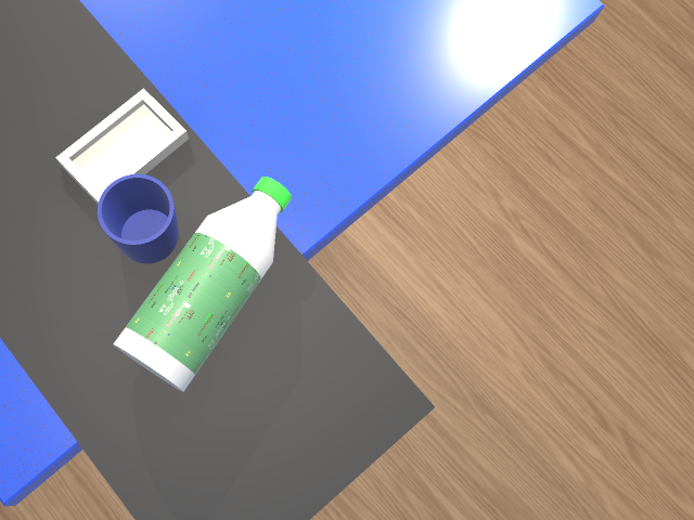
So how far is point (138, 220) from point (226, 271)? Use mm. 115 millimetres
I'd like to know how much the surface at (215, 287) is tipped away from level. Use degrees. 23 deg
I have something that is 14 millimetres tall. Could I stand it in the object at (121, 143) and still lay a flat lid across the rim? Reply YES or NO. NO
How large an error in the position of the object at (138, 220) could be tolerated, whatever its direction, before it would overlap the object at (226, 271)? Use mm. 13 millimetres
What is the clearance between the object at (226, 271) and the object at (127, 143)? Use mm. 78 millimetres
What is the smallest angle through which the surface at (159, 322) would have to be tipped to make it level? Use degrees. 11 deg
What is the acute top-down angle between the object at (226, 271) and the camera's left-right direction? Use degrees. 58 deg
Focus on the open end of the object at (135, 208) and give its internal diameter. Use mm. 51 millimetres
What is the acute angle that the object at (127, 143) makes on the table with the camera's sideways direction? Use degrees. 45 deg
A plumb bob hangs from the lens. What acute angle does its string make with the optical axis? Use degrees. 18 deg
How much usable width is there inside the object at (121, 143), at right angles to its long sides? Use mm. 40 millimetres
